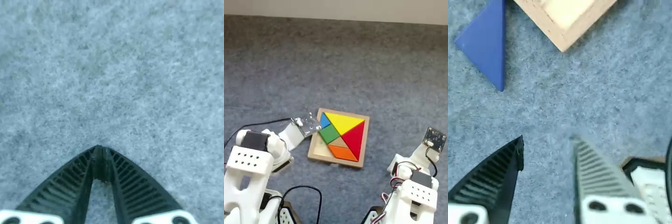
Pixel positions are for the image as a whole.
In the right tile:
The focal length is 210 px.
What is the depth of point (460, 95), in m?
0.167
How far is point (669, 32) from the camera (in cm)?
13.8
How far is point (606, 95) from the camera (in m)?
0.156
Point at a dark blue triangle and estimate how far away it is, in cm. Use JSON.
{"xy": [487, 42], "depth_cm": 14.3}
